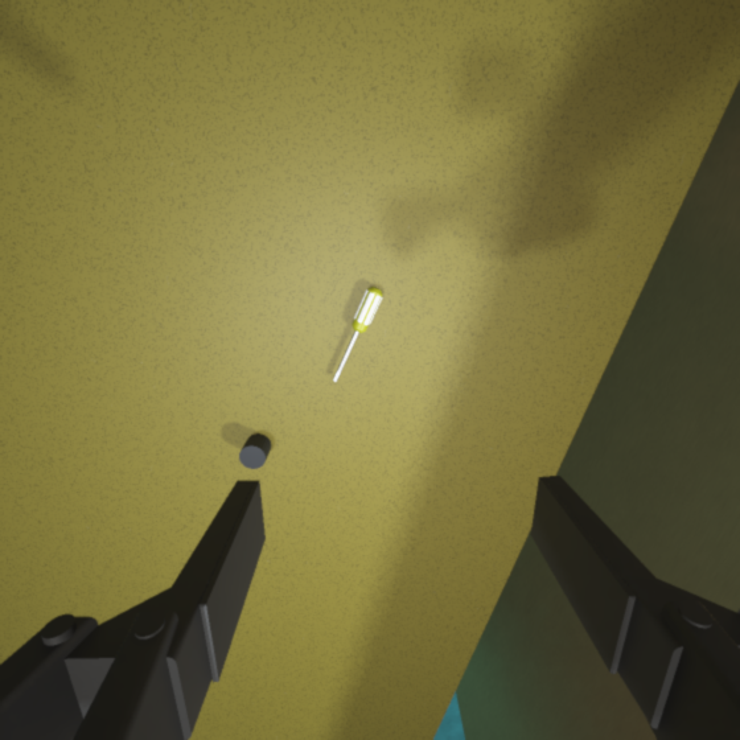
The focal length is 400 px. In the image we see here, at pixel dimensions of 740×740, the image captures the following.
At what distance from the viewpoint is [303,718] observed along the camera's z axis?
0.568m

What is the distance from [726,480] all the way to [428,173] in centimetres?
54.1

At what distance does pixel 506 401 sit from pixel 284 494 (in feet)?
0.862

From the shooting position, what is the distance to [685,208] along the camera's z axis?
0.682 meters

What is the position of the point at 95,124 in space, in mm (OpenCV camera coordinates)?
(-226, -202, 327)

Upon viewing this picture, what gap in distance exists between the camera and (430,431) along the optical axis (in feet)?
1.382

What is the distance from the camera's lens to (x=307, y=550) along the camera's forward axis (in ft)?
1.544

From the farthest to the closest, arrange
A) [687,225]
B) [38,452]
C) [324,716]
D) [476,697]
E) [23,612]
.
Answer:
[476,697]
[687,225]
[324,716]
[23,612]
[38,452]

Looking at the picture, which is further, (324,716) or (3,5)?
(324,716)

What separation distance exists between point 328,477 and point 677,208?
0.422 m

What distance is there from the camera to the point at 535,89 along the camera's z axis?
322 millimetres

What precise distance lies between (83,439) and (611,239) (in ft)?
1.833

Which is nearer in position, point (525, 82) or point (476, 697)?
point (525, 82)

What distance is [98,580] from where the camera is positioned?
48.2 centimetres

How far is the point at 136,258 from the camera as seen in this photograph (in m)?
0.361

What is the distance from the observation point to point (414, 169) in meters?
0.340

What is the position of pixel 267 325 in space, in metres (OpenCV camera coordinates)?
(-0.099, -0.043, 0.383)
